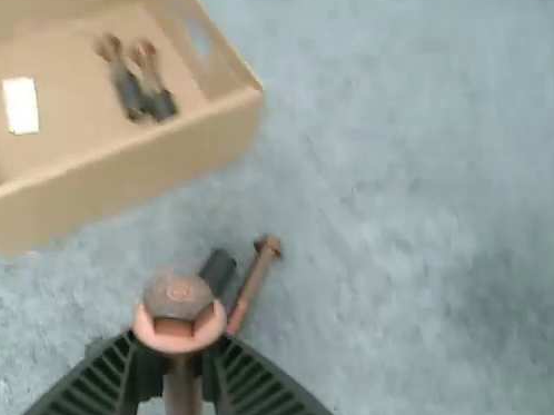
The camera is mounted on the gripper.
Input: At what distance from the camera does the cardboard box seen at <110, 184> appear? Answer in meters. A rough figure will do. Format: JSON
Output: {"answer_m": 0.31}
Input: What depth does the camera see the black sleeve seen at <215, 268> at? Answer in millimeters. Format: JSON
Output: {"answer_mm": 314}
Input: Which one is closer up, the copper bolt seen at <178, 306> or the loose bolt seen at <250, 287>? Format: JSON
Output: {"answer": "copper bolt"}
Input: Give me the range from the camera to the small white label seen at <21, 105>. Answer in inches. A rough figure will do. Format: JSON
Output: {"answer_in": 15}
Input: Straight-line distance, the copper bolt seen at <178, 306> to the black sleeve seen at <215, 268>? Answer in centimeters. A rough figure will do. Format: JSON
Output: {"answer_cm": 21}
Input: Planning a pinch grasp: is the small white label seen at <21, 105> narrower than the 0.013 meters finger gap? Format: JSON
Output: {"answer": false}
